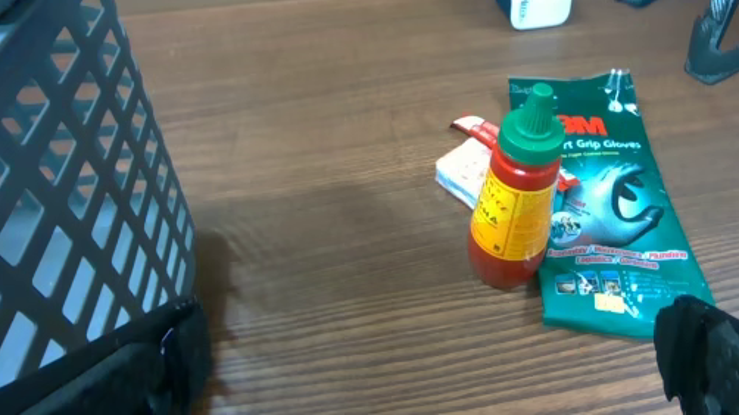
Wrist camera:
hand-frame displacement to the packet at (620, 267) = 5.6 in to the right / 6.9 in down / 9.0 in forward.
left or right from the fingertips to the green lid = Right.
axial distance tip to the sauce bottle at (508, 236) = 8.0 in.
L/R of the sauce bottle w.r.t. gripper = Right.
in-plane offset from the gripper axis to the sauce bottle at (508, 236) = 1.9 in to the right / 5.0 in down.
